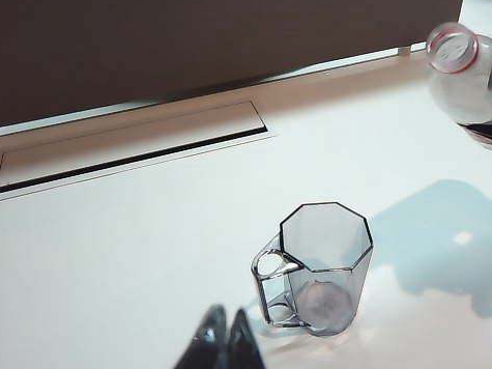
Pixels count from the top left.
For alignment with the mug, what lateral step should the arm take?
right 5.2cm
For alignment with the bottle, what lateral step should the arm take?
right 13.1cm
How far does the hand need to go straight ahead to be even with the bottle?
roughly 23.9cm
Range to the mug?
roughly 45.1cm
